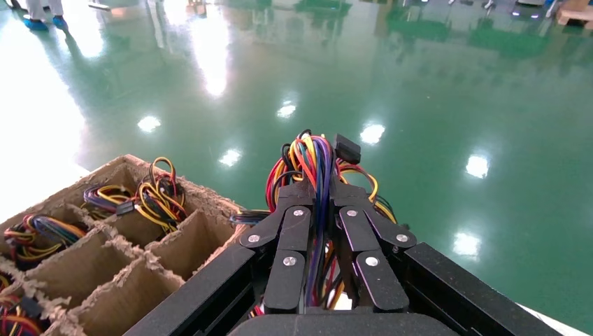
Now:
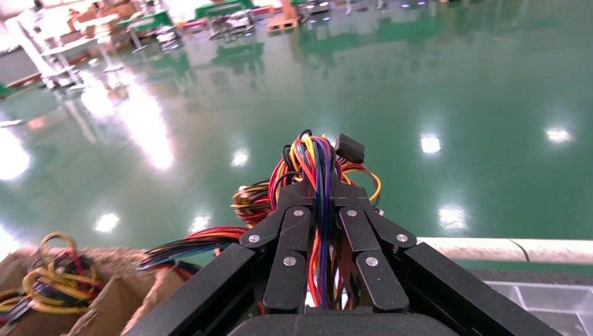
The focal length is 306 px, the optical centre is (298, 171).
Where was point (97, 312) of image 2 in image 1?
[180, 234]
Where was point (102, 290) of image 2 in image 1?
[187, 217]
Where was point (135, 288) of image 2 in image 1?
[209, 224]
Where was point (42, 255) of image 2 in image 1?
[152, 172]
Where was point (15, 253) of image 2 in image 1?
[124, 157]
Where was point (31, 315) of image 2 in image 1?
[131, 213]
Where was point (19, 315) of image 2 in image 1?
[125, 211]
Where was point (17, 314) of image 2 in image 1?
[124, 210]
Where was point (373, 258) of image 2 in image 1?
on the gripper
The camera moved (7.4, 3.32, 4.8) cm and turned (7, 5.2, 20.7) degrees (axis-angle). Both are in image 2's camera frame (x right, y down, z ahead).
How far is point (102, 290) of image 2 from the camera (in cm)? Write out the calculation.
Match in image 1: (187, 217)
Lens distortion: small
Corrected for the turn = (187, 217) rotated by (-7, -5.2, -20.7) degrees = (183, 302)
Shift in x = 183 − 102 = 81 px
Pixels from centre = 183 − 298 = -115 px
Depth = (focal length × move right − pixels from centre × move ahead) / shift = (306 × 7.4 − (-115) × 4.8) / 81 = (2264.4 − (-552)) / 81 = 2816.4 / 81 = 34.8 cm
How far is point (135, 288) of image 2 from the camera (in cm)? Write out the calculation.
Match in image 1: (209, 224)
Lens distortion: small
Corrected for the turn = (209, 224) rotated by (-7, -5.2, -20.7) degrees = (208, 300)
Shift in x = 208 − 135 = 73 px
Pixels from centre = 208 − 298 = -90 px
Depth = (focal length × move right − pixels from centre × move ahead) / shift = (306 × 7.4 − (-90) × 4.8) / 73 = (2264.4 − (-432)) / 73 = 2696.4 / 73 = 36.9 cm
